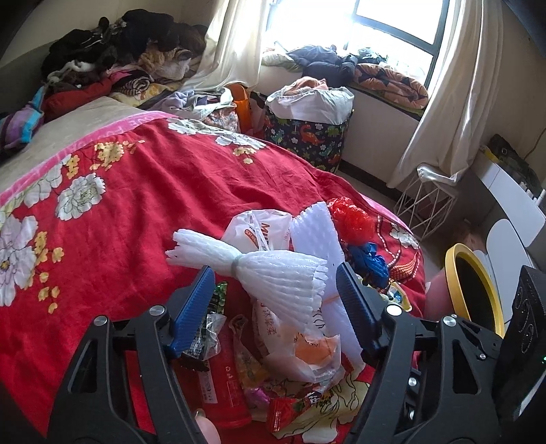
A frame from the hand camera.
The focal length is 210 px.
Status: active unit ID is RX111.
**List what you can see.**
Red floral bedspread, plastic bags, piled clothes, patterned hamper, curtains, window, yellow-rimmed bin, black gripper.

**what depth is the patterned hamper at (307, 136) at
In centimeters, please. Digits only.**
107.2

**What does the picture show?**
A black gripper is in front of a pile of plastic packaging on a red floral bed in a messy room.

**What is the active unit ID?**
RX111

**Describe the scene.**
A bed with a red floral cover fills much of a cluttered room, with a pile of plastic bags and packaging near the camera. Clothes are heaped at the back of the bed and along the windowsill. Black gripper parts show at the bottom of the view.

